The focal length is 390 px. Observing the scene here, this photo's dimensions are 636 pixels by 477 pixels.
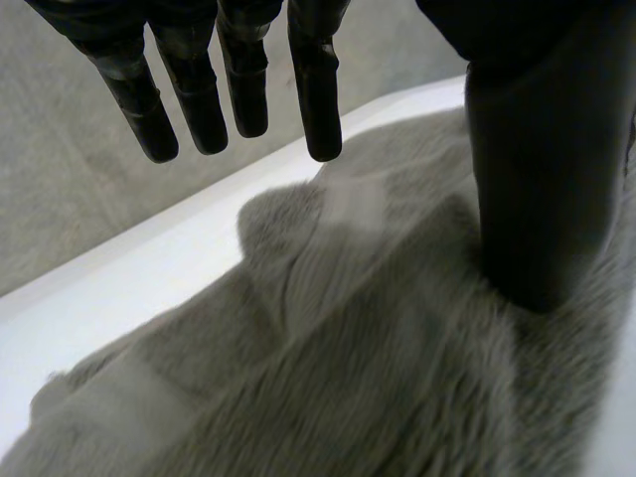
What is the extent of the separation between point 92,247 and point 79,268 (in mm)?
83

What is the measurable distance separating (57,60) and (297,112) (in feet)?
1.341

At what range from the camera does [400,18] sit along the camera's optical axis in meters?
0.943

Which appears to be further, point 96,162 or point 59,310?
point 96,162

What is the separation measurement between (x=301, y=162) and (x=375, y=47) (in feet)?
1.596

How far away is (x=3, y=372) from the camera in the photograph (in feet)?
1.010

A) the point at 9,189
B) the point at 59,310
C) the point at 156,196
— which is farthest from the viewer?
the point at 156,196

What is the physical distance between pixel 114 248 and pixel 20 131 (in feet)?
0.655

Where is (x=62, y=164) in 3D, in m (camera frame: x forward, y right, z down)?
(0.551, -0.366, -0.110)

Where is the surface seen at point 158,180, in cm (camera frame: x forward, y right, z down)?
(63.5, -26.2, -10.0)

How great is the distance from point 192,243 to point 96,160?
0.890ft

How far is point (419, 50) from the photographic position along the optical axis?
100.1 centimetres

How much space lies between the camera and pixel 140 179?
618 mm

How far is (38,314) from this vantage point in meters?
0.399

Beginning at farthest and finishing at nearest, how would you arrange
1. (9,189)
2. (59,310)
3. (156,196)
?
(156,196) > (9,189) > (59,310)

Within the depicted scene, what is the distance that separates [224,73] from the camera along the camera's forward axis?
68.5 cm

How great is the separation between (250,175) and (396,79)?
0.530 metres

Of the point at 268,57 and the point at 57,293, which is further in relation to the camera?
the point at 268,57

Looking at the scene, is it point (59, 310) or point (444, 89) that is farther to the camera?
point (444, 89)

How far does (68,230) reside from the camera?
56.2 cm

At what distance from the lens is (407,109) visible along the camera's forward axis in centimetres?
69.1

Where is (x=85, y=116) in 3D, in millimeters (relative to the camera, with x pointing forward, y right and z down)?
(564, -340, -183)

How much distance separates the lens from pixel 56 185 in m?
0.549
